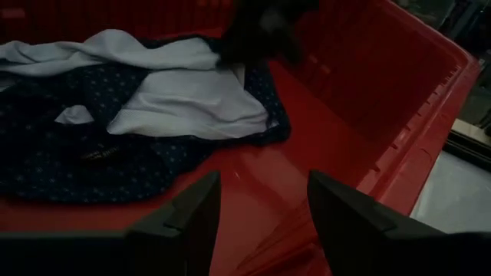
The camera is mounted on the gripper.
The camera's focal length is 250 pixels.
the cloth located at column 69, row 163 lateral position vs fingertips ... left 152 mm
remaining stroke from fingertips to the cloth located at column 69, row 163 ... 80 mm
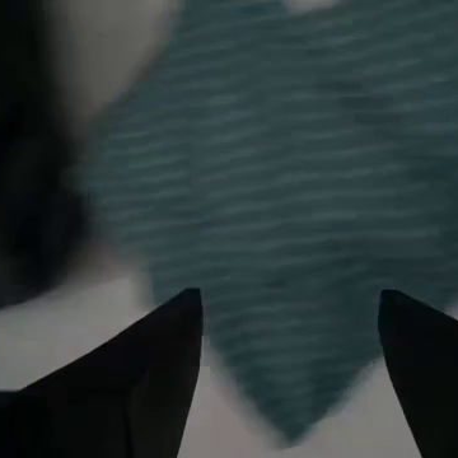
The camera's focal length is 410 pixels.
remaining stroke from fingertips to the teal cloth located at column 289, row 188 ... 93 mm
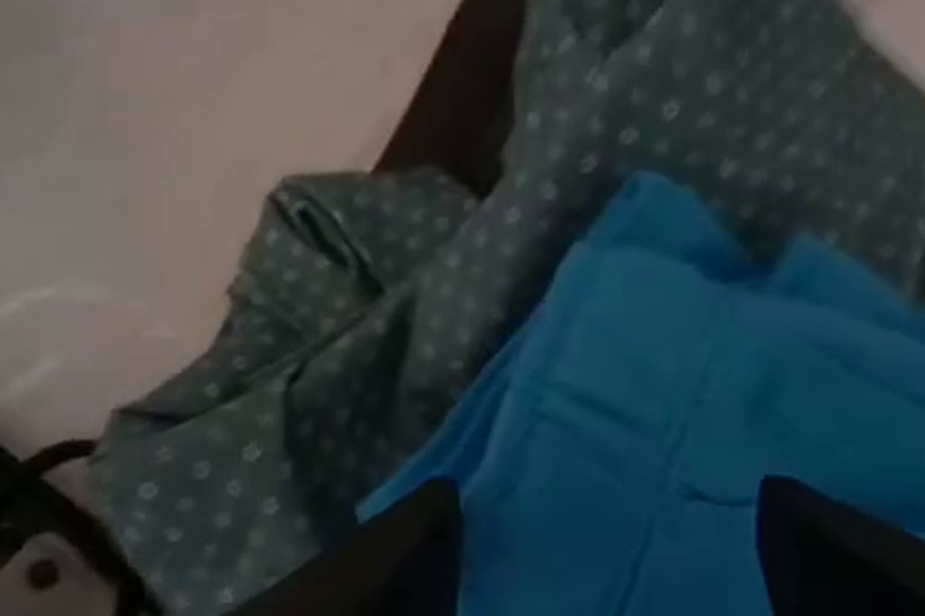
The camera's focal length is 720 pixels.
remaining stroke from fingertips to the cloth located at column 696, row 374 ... 37 mm
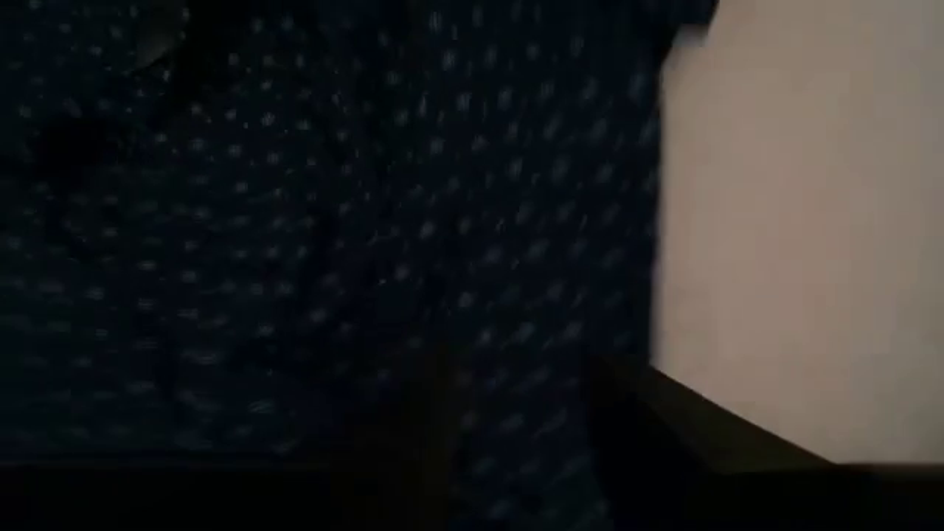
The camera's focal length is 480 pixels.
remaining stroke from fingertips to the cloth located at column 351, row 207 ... 107 mm
